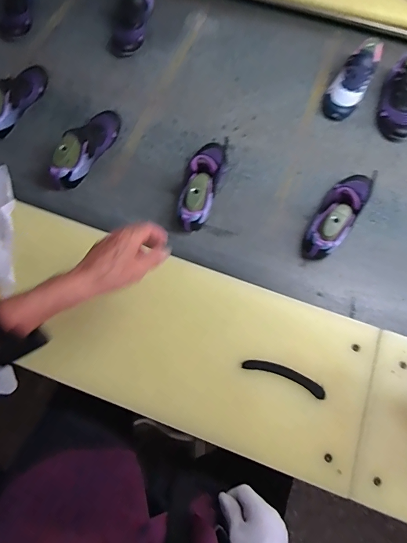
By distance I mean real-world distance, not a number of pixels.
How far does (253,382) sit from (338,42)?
0.878 meters

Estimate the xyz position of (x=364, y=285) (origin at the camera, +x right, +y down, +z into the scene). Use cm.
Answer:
(31.5, 2.8, 71.0)

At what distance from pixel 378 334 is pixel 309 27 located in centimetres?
81.3

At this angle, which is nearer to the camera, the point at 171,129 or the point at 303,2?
the point at 171,129

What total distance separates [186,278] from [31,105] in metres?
0.573

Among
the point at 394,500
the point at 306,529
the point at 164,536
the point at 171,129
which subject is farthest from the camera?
the point at 306,529

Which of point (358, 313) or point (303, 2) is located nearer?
point (358, 313)

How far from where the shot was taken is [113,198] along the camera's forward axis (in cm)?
76.9

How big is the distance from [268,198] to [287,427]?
0.453 meters

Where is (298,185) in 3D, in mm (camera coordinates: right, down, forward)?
(206, -187, 786)

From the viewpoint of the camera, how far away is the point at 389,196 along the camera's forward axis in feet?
2.539

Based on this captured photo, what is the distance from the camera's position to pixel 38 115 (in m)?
0.824

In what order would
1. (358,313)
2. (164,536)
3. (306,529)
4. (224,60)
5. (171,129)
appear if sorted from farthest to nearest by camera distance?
(306,529) > (224,60) > (171,129) > (358,313) > (164,536)

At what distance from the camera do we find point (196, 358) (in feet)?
1.901

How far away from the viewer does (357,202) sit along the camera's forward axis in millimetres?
663

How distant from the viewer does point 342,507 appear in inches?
45.64

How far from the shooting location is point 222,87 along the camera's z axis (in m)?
0.876

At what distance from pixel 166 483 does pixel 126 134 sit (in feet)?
2.283

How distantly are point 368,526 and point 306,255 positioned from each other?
99.7 centimetres

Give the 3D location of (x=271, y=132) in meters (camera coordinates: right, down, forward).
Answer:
(0.155, -0.319, 0.832)

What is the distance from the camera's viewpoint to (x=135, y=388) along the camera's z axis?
575 mm

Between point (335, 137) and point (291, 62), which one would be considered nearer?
point (335, 137)

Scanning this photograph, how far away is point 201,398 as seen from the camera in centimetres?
57.7
